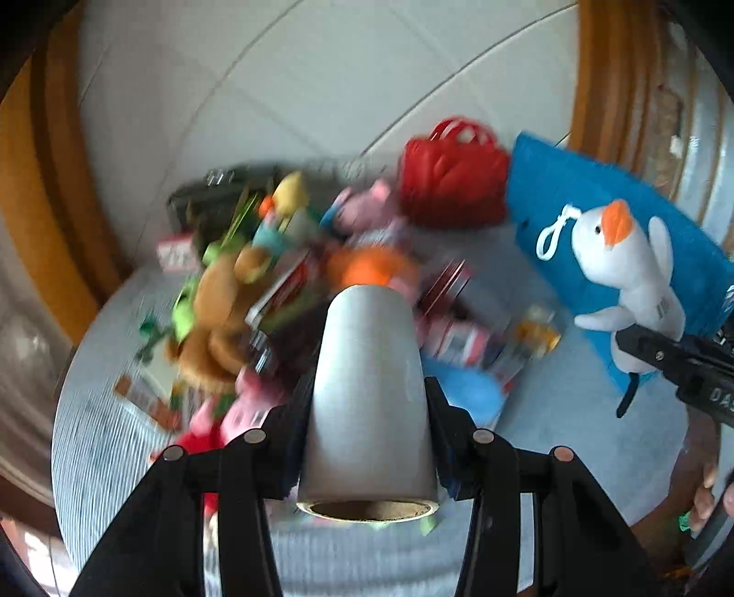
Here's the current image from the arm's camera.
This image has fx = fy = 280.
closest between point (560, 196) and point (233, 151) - Point (560, 196).
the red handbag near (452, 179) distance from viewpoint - 24 inches.
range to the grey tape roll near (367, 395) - 4 inches.
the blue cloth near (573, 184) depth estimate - 15 inches.
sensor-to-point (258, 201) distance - 21 inches.
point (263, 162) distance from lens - 24 inches.
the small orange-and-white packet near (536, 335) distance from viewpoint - 17 inches.
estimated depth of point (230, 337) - 11 inches.
